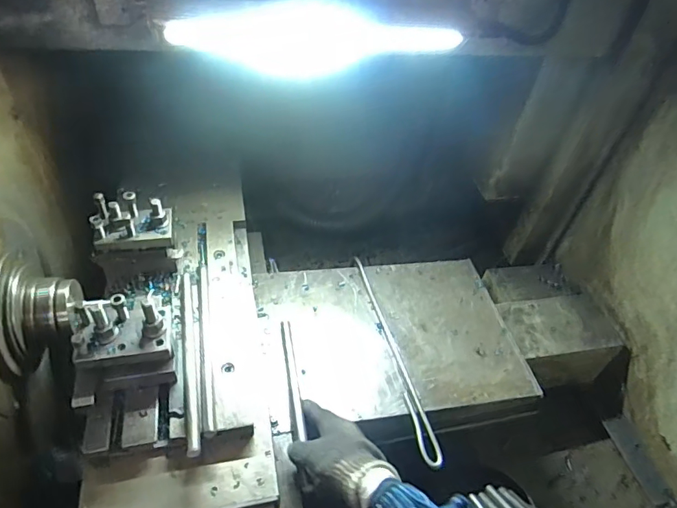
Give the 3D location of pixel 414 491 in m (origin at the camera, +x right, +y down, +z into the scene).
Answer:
(0.077, 0.240, 0.482)

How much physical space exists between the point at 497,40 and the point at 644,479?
80.6 centimetres

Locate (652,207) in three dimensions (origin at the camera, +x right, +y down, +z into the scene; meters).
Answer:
(0.537, -0.079, 0.812)

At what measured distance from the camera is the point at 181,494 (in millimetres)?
513

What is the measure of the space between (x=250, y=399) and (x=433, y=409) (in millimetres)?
273

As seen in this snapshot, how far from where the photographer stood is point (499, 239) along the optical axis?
111.7 centimetres

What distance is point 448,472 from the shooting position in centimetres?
74.4

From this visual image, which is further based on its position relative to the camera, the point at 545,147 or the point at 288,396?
the point at 545,147

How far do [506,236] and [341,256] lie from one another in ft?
1.329

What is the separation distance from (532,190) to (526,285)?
0.664 ft

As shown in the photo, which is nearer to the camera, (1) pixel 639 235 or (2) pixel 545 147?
(1) pixel 639 235

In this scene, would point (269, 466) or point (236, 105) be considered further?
point (236, 105)

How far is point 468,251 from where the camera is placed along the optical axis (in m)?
1.172

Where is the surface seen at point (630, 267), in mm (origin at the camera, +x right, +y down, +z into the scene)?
(547, 25, 891)

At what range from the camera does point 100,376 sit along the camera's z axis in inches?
20.80

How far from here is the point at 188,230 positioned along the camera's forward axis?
757 mm

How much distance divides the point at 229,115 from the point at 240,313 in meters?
0.391

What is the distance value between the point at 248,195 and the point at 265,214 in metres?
0.063

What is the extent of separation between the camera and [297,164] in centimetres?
113.6

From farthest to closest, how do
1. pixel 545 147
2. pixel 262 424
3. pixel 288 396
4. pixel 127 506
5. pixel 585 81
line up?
pixel 545 147 → pixel 585 81 → pixel 288 396 → pixel 262 424 → pixel 127 506

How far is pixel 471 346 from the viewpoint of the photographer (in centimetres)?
78.5

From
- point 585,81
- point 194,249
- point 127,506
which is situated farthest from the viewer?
point 585,81

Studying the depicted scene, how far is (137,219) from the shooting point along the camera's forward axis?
0.646 metres
